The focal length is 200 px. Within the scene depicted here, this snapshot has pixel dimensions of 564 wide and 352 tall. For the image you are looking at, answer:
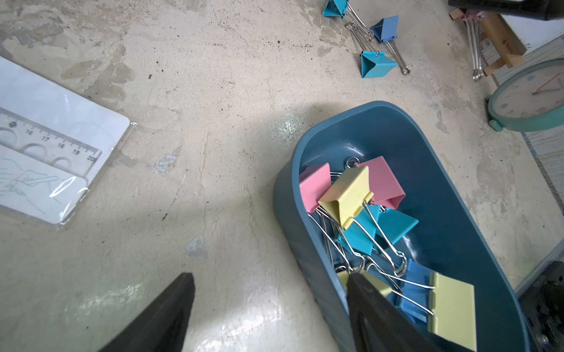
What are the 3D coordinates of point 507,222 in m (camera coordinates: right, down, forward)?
(0.381, 0.078, 0.323)

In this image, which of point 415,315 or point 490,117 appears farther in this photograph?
point 490,117

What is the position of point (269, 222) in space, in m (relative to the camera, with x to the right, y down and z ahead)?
(-0.006, 0.042, 0.176)

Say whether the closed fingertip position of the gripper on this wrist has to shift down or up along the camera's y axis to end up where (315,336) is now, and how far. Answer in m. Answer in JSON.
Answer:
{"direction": "down", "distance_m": 0.078}

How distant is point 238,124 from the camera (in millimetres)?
191

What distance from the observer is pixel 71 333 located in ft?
0.379

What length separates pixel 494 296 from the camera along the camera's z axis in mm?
169

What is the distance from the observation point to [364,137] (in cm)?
22.2

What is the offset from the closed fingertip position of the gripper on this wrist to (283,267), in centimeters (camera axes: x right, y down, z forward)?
(0.6, 2.7, 7.5)

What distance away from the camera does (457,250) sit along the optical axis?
18.6 cm

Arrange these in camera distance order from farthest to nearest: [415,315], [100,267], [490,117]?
[490,117], [415,315], [100,267]

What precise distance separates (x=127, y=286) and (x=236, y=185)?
0.321 feet

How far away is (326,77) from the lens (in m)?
0.254

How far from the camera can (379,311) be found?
7.1cm

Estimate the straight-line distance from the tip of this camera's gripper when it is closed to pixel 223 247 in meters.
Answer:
0.075

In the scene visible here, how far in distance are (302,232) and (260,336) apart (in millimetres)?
88

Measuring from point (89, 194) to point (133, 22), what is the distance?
14.9 centimetres

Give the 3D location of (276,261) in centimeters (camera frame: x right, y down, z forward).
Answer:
(0.1, 7.2, 16.9)

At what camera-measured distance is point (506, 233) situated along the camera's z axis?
1.028 feet

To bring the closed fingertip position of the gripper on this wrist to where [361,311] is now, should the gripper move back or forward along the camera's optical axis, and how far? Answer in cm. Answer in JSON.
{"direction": "back", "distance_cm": 1.7}

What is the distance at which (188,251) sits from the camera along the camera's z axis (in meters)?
0.148

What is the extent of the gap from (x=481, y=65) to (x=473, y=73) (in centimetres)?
5.7

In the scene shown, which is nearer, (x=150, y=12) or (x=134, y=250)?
(x=134, y=250)

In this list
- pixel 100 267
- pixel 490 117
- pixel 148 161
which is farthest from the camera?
pixel 490 117

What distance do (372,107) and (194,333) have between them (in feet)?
0.708

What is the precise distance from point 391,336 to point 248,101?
19.3 cm

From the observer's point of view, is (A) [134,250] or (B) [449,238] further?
(B) [449,238]
